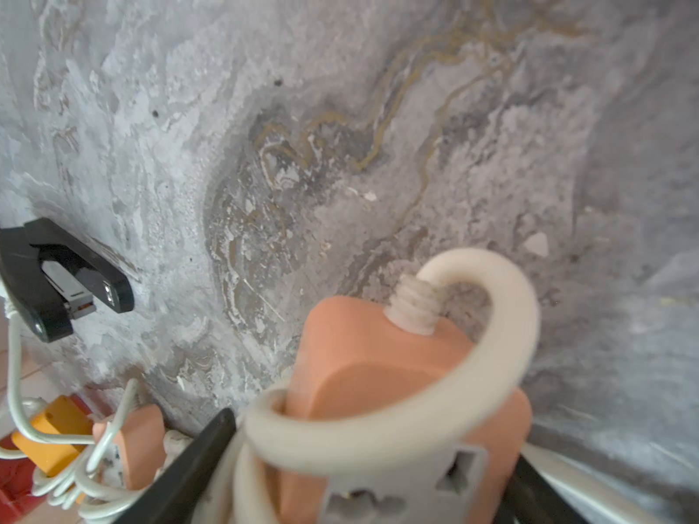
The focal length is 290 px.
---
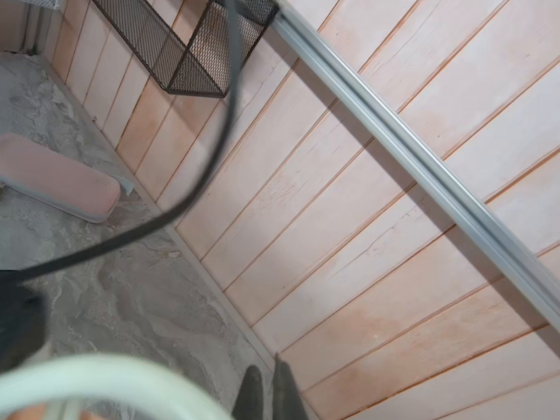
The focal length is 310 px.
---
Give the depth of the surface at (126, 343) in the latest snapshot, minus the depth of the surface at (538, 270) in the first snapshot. 31.7cm.
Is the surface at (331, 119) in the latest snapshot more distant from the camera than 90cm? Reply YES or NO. NO.
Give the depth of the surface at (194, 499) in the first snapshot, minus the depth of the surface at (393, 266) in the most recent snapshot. -36.4cm.
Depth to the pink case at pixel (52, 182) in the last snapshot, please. 42.3cm.
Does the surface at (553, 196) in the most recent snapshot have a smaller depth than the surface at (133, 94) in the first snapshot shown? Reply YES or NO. NO.
